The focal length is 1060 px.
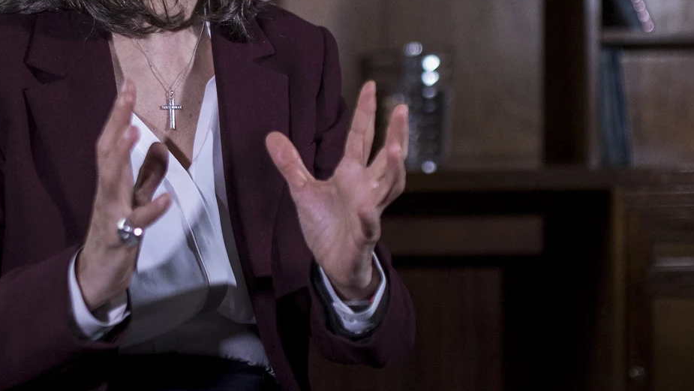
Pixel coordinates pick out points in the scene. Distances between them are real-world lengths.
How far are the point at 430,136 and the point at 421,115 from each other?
58 millimetres

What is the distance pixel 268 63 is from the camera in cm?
130

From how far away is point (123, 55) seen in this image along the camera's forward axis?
1285 millimetres

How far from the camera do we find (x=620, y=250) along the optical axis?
8.54 feet

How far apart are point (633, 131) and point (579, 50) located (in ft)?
1.34

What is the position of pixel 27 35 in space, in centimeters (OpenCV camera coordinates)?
(-37, -18, 119)

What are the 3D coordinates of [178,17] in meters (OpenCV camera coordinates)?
(-0.21, -0.22, 1.31)

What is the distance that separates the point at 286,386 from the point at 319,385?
1893mm

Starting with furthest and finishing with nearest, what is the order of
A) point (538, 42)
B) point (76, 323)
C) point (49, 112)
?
point (538, 42)
point (49, 112)
point (76, 323)

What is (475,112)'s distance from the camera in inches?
120

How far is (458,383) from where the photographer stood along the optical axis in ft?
10.1

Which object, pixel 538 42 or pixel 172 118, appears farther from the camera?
pixel 538 42

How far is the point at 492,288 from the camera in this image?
3.07 metres

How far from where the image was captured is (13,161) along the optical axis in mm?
1093

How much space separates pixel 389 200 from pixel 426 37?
6.80 feet

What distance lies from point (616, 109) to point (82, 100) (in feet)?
6.32

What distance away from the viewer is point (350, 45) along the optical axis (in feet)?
9.85

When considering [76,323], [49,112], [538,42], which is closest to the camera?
[76,323]

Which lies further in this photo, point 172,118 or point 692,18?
point 692,18

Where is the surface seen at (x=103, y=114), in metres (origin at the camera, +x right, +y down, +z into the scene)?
(-0.27, -0.09, 1.15)

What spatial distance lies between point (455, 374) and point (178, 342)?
2.00 m

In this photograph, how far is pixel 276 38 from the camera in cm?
135
